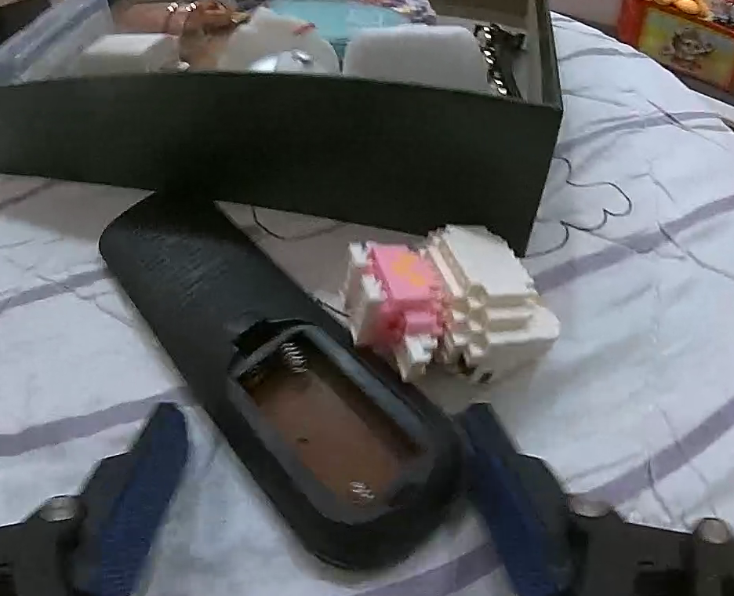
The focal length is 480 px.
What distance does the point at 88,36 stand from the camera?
206 millimetres

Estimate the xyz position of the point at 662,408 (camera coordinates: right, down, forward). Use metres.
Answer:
(0.085, 0.031, 0.117)

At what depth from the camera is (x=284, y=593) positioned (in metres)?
0.094

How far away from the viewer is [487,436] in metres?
0.100

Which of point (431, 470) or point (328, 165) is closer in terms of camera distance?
point (431, 470)

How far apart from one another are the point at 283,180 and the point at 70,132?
96 mm

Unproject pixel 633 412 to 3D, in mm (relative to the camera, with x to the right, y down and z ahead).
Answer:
(75, 31, 117)

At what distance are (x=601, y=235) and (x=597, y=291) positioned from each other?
0.026 meters

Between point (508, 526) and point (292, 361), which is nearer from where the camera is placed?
point (508, 526)

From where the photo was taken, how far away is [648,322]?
13.5cm

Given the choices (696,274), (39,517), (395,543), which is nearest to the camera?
(39,517)

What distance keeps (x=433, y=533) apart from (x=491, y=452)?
0.082 ft

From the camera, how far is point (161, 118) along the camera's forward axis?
0.479 feet

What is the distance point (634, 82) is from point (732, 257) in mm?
127

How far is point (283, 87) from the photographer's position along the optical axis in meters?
0.126

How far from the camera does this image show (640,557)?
6.6 cm

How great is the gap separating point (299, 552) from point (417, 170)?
108 mm

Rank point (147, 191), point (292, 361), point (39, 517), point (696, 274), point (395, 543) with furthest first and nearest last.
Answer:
point (147, 191)
point (696, 274)
point (292, 361)
point (395, 543)
point (39, 517)

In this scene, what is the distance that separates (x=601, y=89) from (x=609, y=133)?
0.043 m

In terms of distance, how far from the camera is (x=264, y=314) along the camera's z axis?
12.4 centimetres

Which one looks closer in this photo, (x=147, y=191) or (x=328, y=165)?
(x=328, y=165)

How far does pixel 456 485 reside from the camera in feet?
0.329

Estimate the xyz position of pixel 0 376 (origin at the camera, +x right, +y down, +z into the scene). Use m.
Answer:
(-0.122, 0.027, 0.127)
